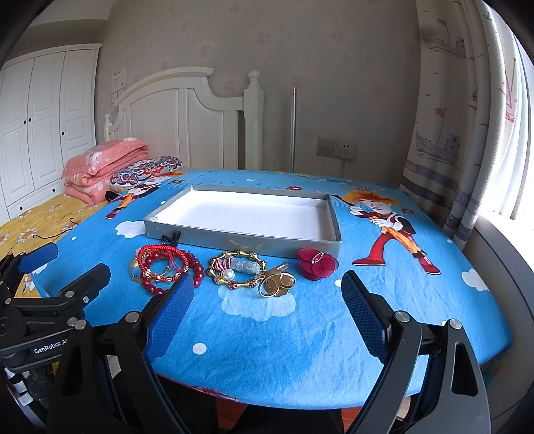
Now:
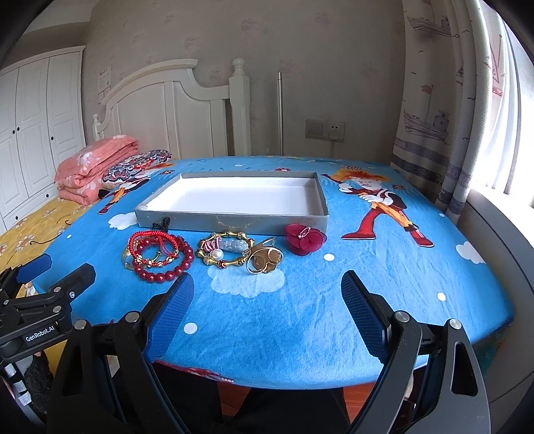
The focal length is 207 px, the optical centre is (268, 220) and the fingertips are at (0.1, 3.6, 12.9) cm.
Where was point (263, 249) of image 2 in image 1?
[277, 274]
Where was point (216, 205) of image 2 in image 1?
[227, 222]
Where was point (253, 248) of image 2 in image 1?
[266, 272]
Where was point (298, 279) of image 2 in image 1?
[309, 305]
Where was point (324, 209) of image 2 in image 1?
[337, 234]
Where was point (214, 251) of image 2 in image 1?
[226, 271]
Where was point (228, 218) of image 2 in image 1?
[240, 238]
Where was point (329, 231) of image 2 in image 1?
[341, 256]
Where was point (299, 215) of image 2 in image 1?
[312, 240]
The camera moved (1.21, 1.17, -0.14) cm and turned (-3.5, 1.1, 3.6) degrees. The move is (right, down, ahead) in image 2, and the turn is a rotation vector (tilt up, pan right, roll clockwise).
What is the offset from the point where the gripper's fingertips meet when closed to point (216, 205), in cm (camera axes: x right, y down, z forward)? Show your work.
In image 1: (227, 222)
Lens distortion: small
Corrected for the turn = (227, 222) rotated by (3.5, -1.1, -3.6) degrees = (223, 212)
Parallax in x = 223 - 216 = 7 px, too small to triangulate
Estimated depth ≈ 34.6 cm
Right of the camera ≈ -9.0 cm
Down from the camera ≈ -2.6 cm
From the fingertips = (right, down, depth) - fingertips = (-9.0, -2.6, 34.6) - (0.1, 3.6, 12.9) = (-9.1, -6.2, 21.7) cm
Would closing now pinch that exact spot? no
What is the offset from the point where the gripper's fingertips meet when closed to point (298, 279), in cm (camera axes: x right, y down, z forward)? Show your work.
In image 1: (309, 305)
Lens distortion: too large to triangulate
Estimated depth ≈ 20.6 cm
Right of the camera ≈ 3.1 cm
Down from the camera ≈ 6.1 cm
From the fingertips = (right, down, depth) - fingertips = (3.1, 6.1, 20.6) - (0.1, 3.6, 12.9) = (3.0, 2.5, 7.7) cm
Would closing now pinch that exact spot? no
